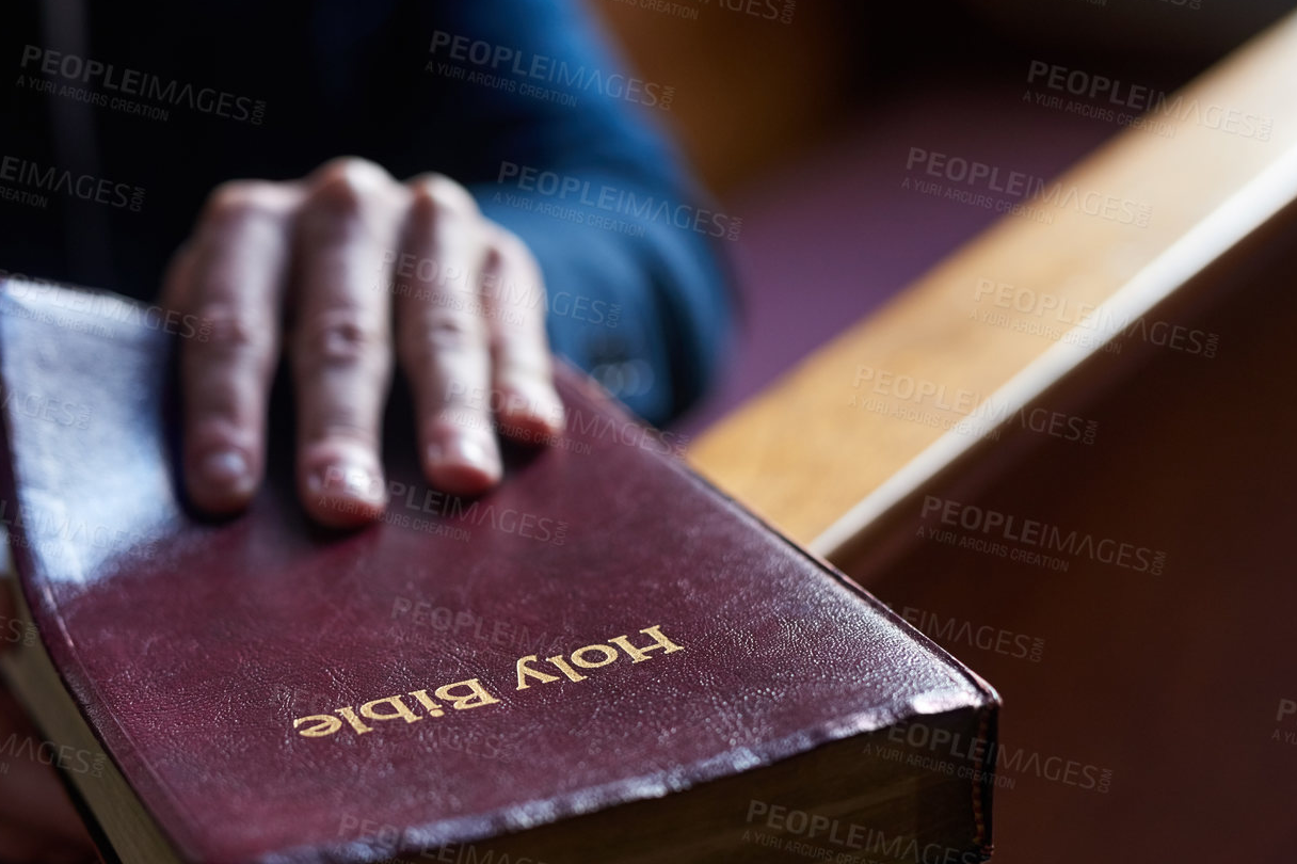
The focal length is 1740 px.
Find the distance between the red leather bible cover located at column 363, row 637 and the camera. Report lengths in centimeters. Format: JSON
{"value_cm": 32.3}
